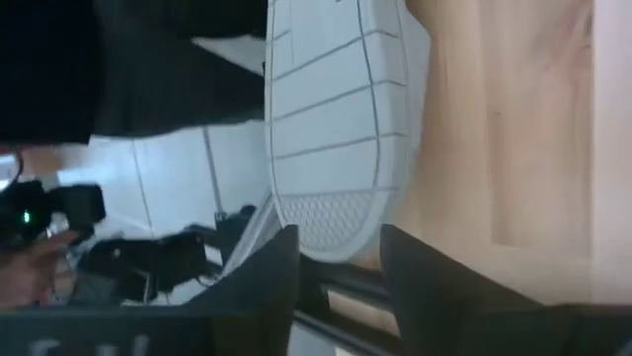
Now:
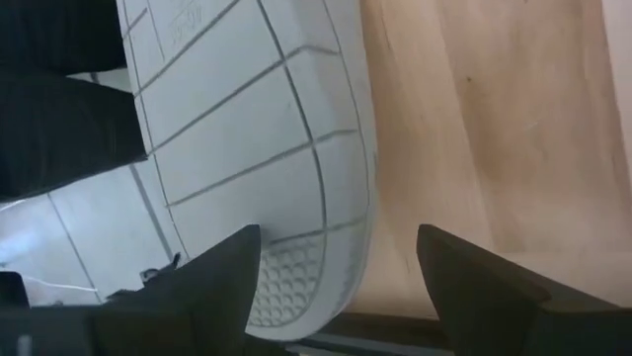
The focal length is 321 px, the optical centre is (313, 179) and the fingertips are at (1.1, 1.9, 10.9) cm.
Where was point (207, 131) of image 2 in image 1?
[313, 117]
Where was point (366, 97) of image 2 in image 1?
[418, 113]
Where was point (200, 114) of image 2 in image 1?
[310, 104]
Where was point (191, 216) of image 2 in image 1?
[290, 167]
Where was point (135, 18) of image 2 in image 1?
[279, 34]
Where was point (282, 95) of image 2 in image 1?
[366, 105]
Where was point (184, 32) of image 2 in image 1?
[310, 52]
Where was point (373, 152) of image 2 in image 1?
[414, 148]
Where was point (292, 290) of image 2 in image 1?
[344, 225]
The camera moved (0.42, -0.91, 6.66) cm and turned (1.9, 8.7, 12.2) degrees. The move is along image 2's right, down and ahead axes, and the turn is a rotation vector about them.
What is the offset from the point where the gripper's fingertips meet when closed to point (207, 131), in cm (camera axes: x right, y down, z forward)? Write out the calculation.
In image 1: (313, 117)
Lens distortion: small
With the camera's turn undone = (313, 117) rotated by (-1.9, -8.7, -12.2) degrees = (252, 134)
Shift in x = 252 - 207 = 45 px
Pixels from centre = 252 - 313 = -61 px
Depth = (focal length · move right - pixels from centre · move ahead) / shift = (321 · 0.42 - (-61) · 6.66) / 45 = (134.82 - (-406.26)) / 45 = 541.08 / 45 = 12.0 cm
Right of the camera = (x - centre x) · depth / focal length = (207 - 313) · 12.0 / 321 = -4.0 cm
Down from the camera = (y - centre y) · depth / focal length = (131 - 179) · 12.0 / 321 = -1.8 cm
Offset = (right, down, depth) - fingertips = (-4.0, -1.8, 12.0) - (1.1, 1.9, 10.9) = (-5.1, -3.7, 1.1) cm
Between the fingers? no
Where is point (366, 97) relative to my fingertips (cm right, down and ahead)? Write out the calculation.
In image 1: (418, 113)
Lens distortion: small
With the camera's turn undone = (418, 113) rotated by (-1.9, -8.7, -12.2) degrees = (352, 111)
Shift in x = 352 - 366 = -14 px
Pixels from centre = 352 - 313 = 39 px
Depth = (focal length · move right - pixels from centre · move ahead) / shift = (321 · 0.42 - 39 · 6.66) / (-14) = (134.82 - 259.74) / (-14) = -124.92 / (-14) = 8.9 cm
Right of the camera = (x - centre x) · depth / focal length = (366 - 313) · 8.9 / 321 = 1.5 cm
Down from the camera = (y - centre y) · depth / focal length = (97 - 179) · 8.9 / 321 = -2.3 cm
Offset = (right, down, depth) - fingertips = (1.5, -2.3, 8.9) - (1.1, 1.9, 10.9) = (0.4, -4.2, -2.0) cm
Between the fingers? no
